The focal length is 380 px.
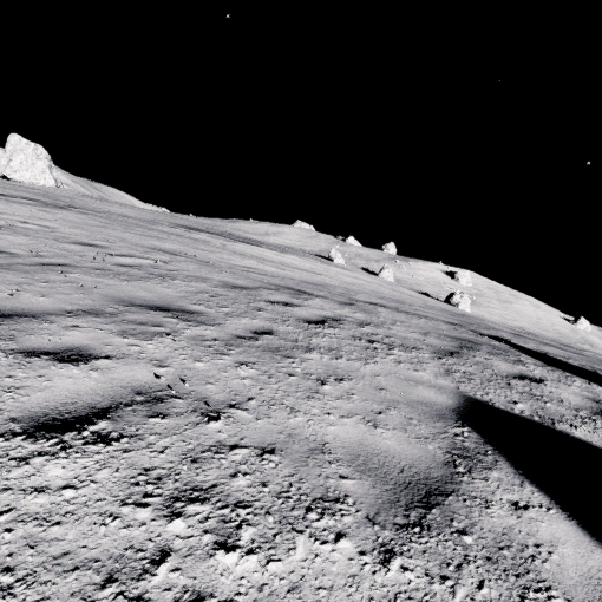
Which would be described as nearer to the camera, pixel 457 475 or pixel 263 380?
pixel 457 475

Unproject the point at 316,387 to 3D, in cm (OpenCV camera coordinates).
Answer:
(16, 84, 360)

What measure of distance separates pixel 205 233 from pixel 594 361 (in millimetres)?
17737

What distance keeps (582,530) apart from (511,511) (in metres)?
0.44

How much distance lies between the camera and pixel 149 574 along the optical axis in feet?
5.05

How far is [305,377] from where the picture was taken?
3801mm

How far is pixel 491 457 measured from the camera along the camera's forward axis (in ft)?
9.67

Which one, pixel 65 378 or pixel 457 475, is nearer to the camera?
pixel 457 475

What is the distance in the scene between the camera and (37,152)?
2038 inches

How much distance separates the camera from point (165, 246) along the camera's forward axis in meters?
11.6

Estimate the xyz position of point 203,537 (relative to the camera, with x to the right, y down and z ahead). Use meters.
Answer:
(-0.45, 1.10, 1.74)

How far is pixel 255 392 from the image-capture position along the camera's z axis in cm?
324

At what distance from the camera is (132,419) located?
2.50 m

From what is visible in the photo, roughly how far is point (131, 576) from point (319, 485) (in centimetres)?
105

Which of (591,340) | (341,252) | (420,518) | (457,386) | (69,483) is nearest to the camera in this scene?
(69,483)

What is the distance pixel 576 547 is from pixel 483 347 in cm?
522

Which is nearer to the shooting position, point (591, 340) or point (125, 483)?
point (125, 483)

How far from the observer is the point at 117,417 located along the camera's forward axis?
249cm

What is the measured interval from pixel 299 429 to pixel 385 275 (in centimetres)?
5265

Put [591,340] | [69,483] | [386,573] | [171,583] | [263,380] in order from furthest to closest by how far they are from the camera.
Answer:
[591,340] > [263,380] > [69,483] > [386,573] > [171,583]

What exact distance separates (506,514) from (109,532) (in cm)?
225

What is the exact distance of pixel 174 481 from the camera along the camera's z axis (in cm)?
204

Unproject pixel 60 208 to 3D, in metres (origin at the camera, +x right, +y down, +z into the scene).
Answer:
(-9.64, -3.69, 15.60)
